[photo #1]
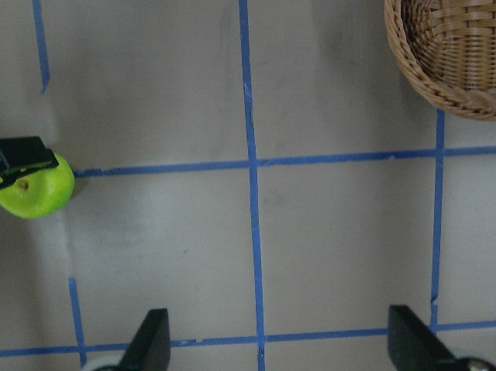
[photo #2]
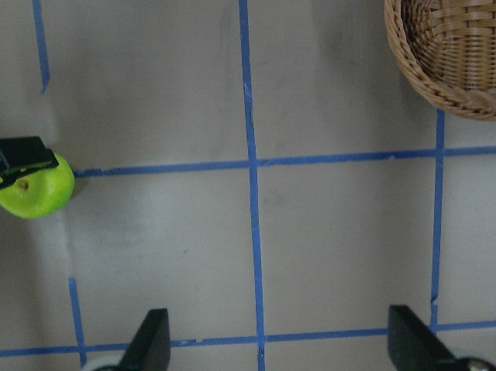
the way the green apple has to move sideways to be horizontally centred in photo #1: right.
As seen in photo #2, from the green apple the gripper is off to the right.
